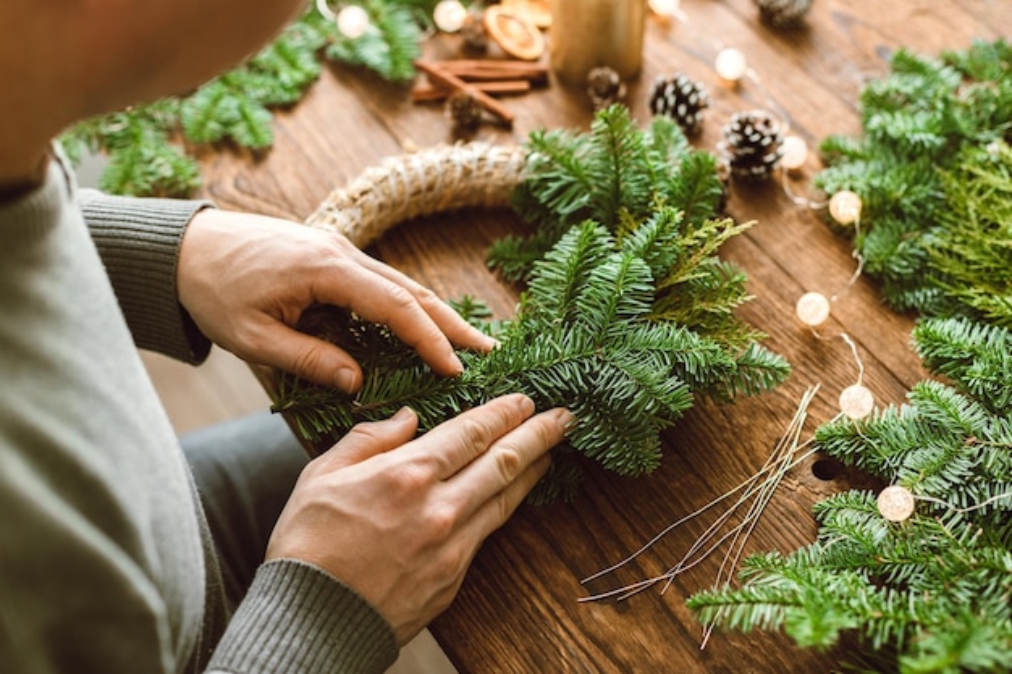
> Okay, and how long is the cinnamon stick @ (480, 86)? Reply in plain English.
At full length, the cinnamon stick @ (480, 86) measures close to 90 mm.
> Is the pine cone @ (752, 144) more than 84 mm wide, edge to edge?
No.
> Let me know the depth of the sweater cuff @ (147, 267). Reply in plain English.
The range from the camera to the sweater cuff @ (147, 267) is 931 mm.
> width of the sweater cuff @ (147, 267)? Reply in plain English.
Side to side, the width of the sweater cuff @ (147, 267) is about 82 mm.
